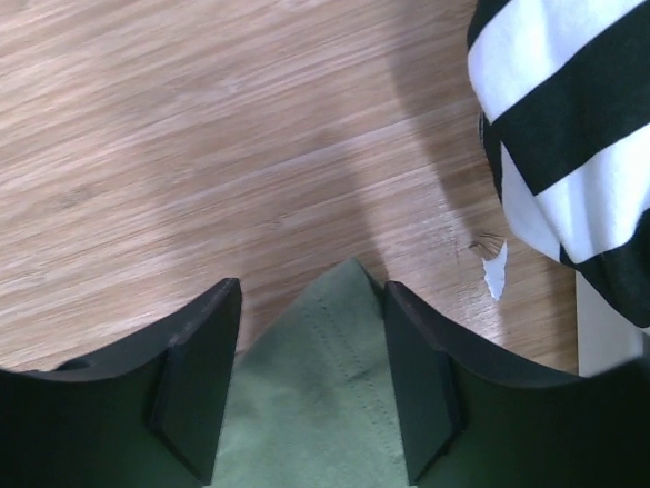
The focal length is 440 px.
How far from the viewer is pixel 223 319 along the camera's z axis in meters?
0.123

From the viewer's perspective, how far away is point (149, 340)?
88mm

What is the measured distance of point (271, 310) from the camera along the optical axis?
159 mm

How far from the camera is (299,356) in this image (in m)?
0.160

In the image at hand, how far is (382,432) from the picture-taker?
0.166 meters

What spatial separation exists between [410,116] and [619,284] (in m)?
0.081

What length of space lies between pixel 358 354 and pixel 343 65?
10.1cm

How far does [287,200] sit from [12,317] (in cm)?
11.6

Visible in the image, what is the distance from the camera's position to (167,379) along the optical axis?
7.9cm

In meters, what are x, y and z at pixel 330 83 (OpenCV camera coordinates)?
(0.002, -0.054, 0.145)

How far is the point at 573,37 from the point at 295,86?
8.5cm

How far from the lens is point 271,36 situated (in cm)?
14.3

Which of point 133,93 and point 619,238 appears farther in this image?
point 133,93

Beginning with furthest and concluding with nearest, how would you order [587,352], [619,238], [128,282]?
[128,282] → [587,352] → [619,238]

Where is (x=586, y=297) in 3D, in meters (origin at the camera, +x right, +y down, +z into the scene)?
(0.079, 0.016, 0.133)

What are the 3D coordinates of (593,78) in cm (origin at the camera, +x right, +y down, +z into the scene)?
(5.3, -3.3, 8.5)

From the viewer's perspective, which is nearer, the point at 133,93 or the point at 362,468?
the point at 133,93

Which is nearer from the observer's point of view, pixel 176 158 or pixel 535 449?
pixel 535 449

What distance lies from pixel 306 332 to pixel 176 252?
5.5 cm

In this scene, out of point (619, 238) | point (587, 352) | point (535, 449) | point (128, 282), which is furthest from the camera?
point (128, 282)

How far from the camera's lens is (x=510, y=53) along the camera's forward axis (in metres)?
0.096

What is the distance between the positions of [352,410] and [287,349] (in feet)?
0.114

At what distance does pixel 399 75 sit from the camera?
144mm
